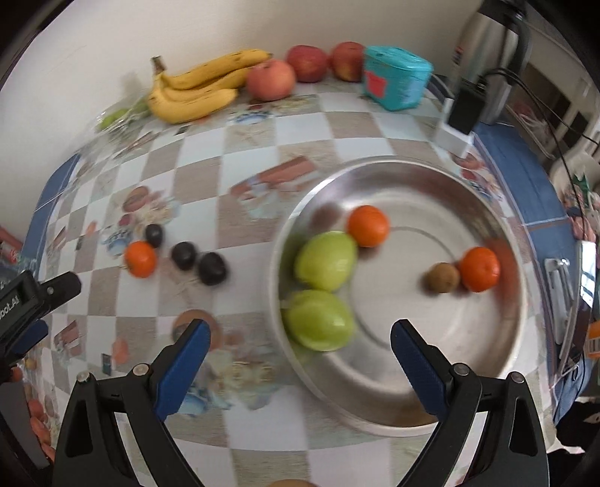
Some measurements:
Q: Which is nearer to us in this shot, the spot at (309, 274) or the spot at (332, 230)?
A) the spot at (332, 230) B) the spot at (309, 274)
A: B
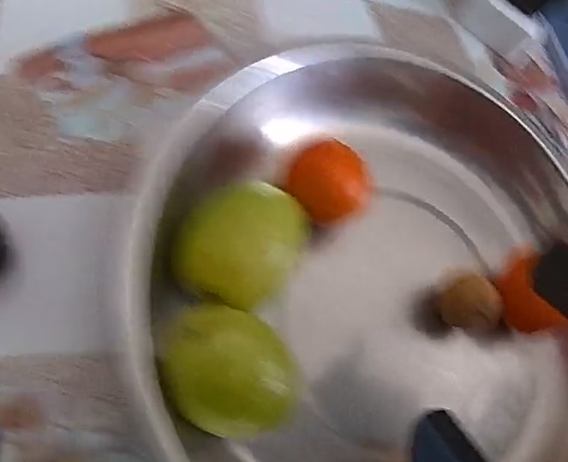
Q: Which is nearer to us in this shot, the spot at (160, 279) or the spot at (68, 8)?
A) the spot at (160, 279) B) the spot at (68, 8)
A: A
